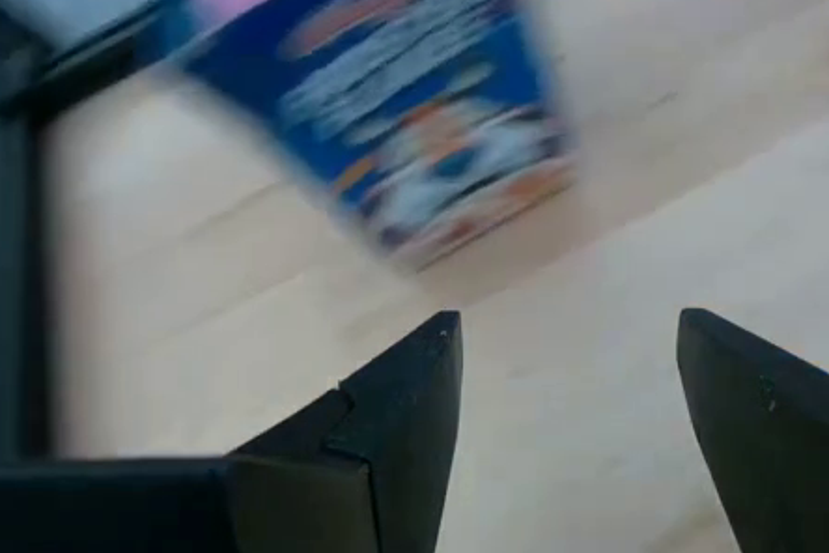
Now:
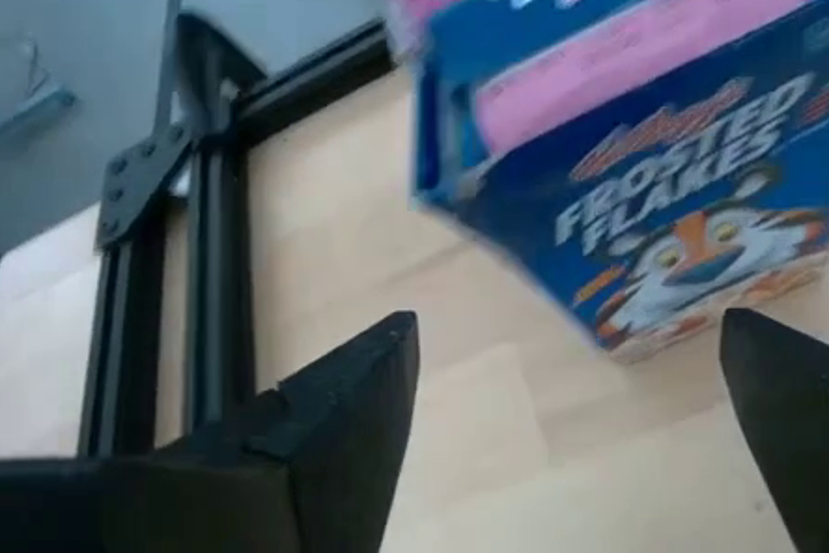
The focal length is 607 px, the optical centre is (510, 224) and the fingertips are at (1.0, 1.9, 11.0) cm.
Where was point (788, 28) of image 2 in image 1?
out of view
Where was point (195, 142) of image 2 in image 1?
out of view
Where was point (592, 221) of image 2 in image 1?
[321, 107]
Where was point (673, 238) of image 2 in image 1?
[410, 130]
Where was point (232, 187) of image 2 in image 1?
[30, 153]
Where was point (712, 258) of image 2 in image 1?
[456, 154]
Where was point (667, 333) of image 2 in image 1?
[441, 237]
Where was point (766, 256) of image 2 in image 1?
[508, 156]
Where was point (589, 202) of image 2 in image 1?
[311, 88]
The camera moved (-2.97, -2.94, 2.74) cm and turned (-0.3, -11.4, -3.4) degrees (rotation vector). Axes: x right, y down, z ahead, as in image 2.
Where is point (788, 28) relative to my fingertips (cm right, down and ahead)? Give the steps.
In image 1: out of view, so can't triangulate
Depth ≈ 9.1 cm
Right of the camera = (x - centre x) × depth / focal length = (788 - 510) × 9.1 / 607 = 4.2 cm
Down from the camera = (y - centre y) × depth / focal length = (28 - 224) × 9.1 / 607 = -2.9 cm
From the fingertips = (right, down, depth) - fingertips = (4.2, -2.9, 9.1) - (1.0, 1.9, 11.0) = (3.2, -4.8, -1.9) cm
If I closed now, would that point be between the fingertips? no
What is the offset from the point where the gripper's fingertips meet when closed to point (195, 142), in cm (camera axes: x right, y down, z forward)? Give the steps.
In image 1: out of view, so can't triangulate
Depth ≈ 30.8 cm
Right of the camera ≈ -16.2 cm
Down from the camera ≈ -4.2 cm
From the fingertips = (right, down, depth) - fingertips = (-16.2, -4.2, 30.8) - (1.0, 1.9, 11.0) = (-17.2, -6.1, 19.8) cm
If I closed now, would that point be between the fingertips? no
